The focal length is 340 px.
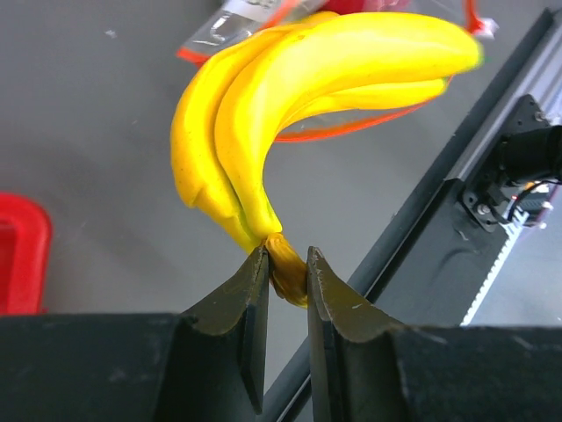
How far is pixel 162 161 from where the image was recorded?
10.97 inches

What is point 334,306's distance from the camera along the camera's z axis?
0.08m

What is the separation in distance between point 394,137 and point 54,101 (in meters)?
0.32

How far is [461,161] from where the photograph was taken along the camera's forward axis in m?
0.42

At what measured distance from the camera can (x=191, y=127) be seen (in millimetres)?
141

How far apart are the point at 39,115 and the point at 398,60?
0.25 meters

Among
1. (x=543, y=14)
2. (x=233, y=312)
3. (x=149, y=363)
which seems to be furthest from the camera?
(x=543, y=14)

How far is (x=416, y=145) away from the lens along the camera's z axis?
1.288 feet

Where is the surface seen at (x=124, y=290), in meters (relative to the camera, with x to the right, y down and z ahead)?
(-0.126, 0.061, 0.266)

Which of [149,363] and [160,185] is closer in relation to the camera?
[149,363]

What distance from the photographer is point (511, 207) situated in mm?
441

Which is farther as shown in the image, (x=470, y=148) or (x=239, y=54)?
(x=470, y=148)

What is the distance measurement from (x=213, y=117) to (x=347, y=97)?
0.225 feet

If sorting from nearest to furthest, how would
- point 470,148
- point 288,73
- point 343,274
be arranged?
point 288,73
point 343,274
point 470,148

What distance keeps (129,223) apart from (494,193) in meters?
0.41

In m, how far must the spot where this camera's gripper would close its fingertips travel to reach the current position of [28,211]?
0.14

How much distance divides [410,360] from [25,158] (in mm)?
292

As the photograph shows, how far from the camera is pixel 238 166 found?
139 millimetres

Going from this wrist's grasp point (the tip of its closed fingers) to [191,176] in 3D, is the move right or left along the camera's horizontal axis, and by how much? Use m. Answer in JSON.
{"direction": "left", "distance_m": 0.039}

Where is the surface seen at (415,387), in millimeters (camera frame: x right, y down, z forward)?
(11, 15, 30)

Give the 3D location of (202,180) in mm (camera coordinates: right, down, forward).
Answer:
(-34, -13, 140)

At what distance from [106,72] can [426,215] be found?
1.151 feet

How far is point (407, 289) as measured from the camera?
1.234 feet

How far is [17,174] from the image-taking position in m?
0.24

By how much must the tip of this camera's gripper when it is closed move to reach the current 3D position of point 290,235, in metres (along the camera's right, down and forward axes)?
(0.004, 0.003, 0.176)

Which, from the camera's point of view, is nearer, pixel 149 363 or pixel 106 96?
pixel 149 363

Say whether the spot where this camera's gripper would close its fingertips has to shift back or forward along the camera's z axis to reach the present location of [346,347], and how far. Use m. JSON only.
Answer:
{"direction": "back", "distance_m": 0.102}
